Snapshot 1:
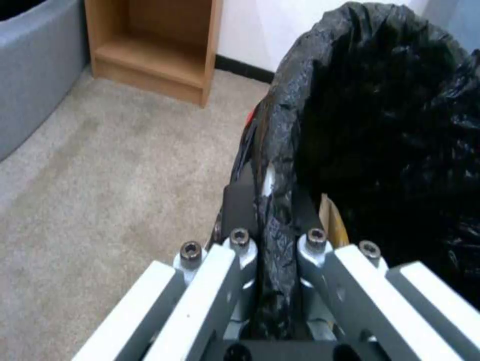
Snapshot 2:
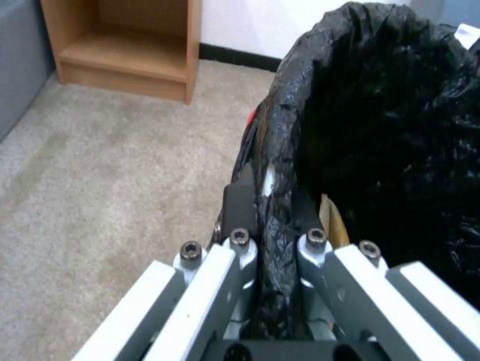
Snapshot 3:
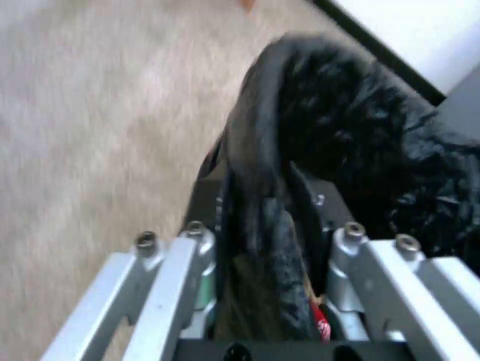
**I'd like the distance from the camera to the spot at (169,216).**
380mm or so.

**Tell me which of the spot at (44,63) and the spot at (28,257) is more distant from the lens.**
The spot at (44,63), I'd say.

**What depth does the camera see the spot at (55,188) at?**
Roughly 331mm from the viewpoint.

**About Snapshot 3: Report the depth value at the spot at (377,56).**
Approximately 988mm.

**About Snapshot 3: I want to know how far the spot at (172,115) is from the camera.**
464mm from the camera.

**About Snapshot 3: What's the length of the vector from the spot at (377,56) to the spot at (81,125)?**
They're about 1059mm apart.

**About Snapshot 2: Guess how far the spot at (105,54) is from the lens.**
760mm from the camera.

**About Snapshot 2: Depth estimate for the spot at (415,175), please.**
224mm or so.

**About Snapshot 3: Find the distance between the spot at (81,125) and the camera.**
Looks like 381mm.

